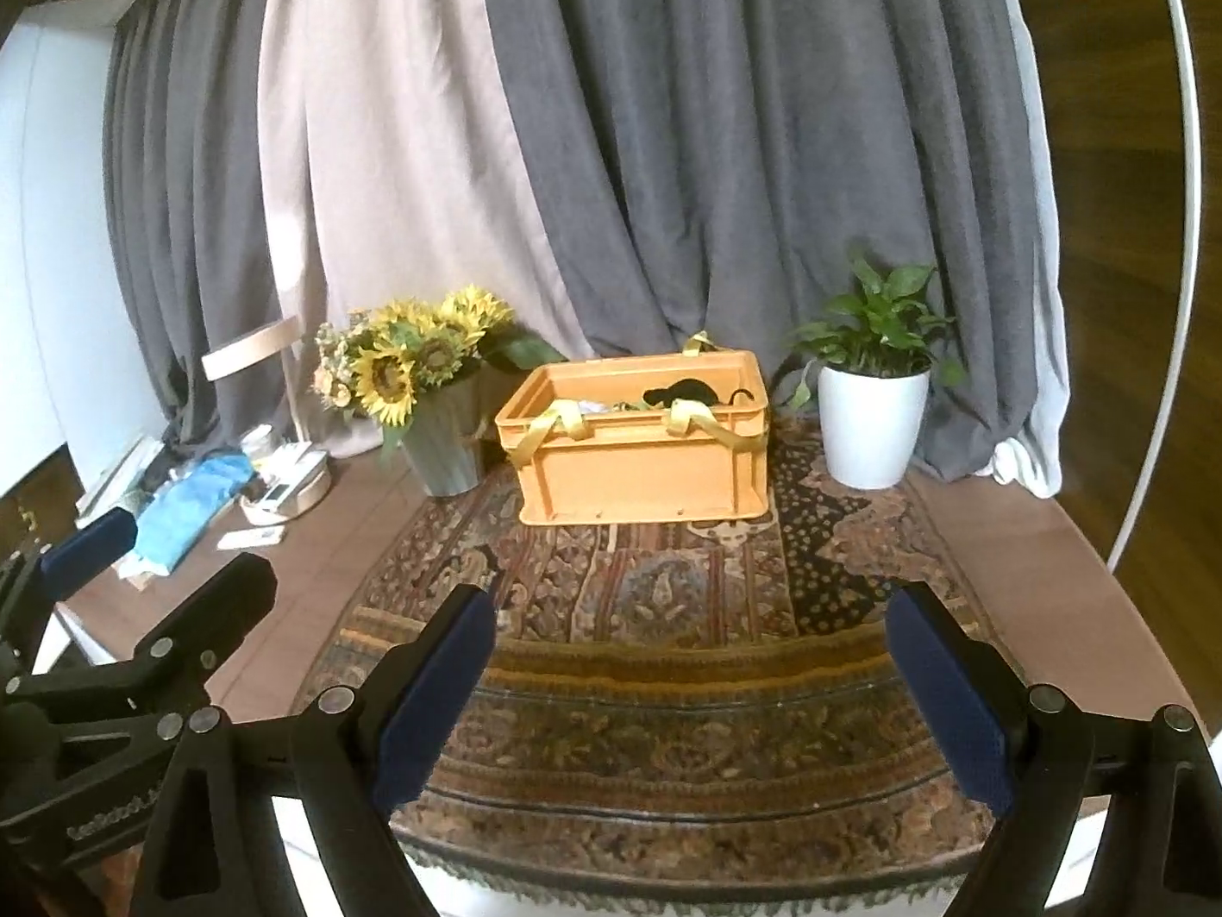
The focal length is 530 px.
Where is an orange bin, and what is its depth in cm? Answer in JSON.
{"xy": [689, 461], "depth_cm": 57.7}
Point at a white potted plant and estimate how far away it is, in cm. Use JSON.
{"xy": [876, 356], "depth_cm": 59.1}
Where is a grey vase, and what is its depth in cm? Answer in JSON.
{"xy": [440, 438], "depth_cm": 64.6}
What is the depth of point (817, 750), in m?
0.336
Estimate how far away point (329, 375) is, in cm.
54.7
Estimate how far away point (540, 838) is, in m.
0.281
